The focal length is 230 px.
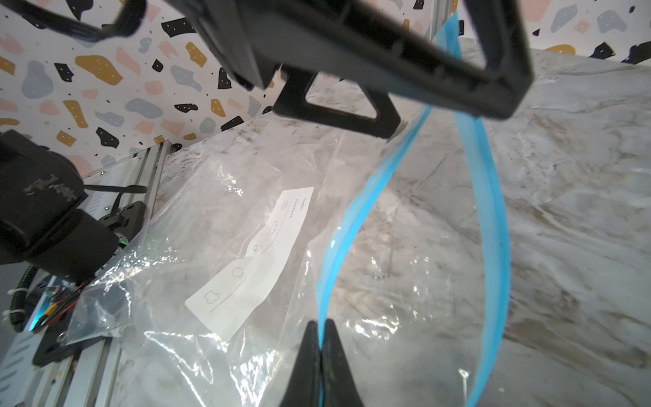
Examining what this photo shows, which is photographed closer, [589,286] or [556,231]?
[589,286]

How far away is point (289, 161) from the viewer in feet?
1.149

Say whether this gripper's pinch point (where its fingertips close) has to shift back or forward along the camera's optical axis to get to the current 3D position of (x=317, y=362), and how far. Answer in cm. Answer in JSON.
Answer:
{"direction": "back", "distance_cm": 2.4}

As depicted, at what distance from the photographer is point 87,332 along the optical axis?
220 mm

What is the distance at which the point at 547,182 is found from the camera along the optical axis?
225 millimetres

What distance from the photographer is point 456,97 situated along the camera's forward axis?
0.208 ft

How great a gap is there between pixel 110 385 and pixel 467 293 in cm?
30.0

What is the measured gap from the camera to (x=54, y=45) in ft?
1.253

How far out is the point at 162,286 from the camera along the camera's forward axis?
0.246 metres

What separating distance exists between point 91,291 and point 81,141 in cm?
37.7

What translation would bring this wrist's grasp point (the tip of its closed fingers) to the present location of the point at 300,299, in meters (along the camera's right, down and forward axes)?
(-0.017, 0.031, 0.109)

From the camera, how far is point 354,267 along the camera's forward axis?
0.695 ft

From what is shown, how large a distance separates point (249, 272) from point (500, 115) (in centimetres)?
22.8

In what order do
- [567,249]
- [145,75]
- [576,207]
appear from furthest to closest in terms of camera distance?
[145,75]
[576,207]
[567,249]

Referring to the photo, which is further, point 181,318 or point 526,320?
point 181,318

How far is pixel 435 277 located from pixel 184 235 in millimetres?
290

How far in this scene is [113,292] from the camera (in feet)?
0.814

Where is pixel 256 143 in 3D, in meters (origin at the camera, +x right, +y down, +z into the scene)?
(-0.116, -0.096, 0.411)

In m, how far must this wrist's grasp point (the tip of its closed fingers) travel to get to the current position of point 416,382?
0.103

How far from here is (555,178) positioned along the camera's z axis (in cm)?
22.6

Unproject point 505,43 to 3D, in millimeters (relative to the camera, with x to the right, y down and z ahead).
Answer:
(52, -41, 64)

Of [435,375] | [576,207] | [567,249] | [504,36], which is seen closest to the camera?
[504,36]

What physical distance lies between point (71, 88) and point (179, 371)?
1.710ft

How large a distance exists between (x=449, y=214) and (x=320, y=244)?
132 mm

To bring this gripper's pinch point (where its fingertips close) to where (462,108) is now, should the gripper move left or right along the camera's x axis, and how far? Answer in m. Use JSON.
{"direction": "right", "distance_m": 0.043}

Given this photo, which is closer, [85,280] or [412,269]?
[412,269]

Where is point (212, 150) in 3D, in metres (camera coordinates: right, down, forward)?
(-0.208, -0.090, 0.435)
